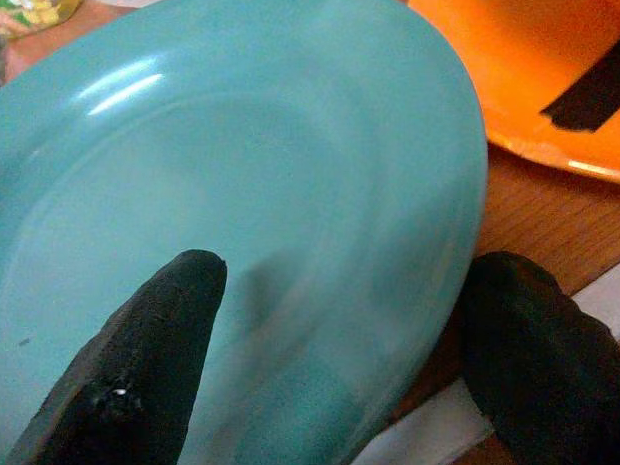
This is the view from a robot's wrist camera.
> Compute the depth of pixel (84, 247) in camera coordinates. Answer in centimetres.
15.3 cm
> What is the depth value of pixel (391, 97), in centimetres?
12.2 cm
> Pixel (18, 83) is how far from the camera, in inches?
7.5 in
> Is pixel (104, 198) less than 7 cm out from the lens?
nope
